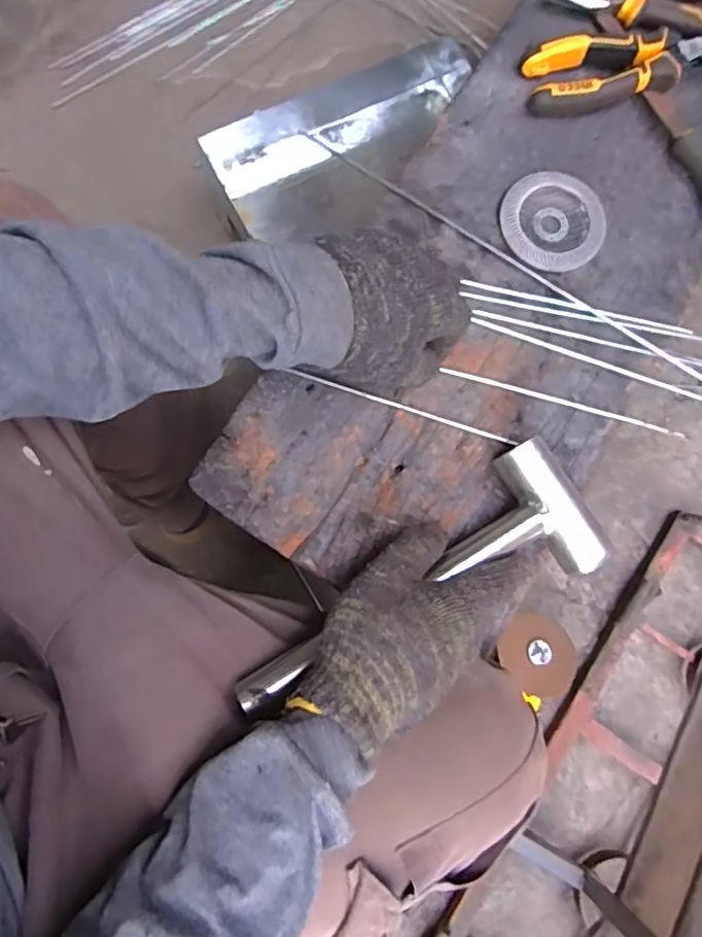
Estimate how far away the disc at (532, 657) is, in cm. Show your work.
Edge pixels: (542, 615), (542, 701)
Physical span ≈ 10.5 cm
Span in the image = 701 − 615 = 86 px
Focal length ≈ 610 px
Distance from the camera = focal length × physical span ÷ span in the image = 610 × 10.5 ÷ 86 = 74.5 cm
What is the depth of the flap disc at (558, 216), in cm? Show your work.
Edge pixels: (497, 220), (606, 220)
Physical span ≈ 8.5 cm
Span in the image = 606 − 497 = 109 px
Distance from the camera = focal length × physical span ÷ span in the image = 610 × 8.5 ÷ 109 = 47.6 cm
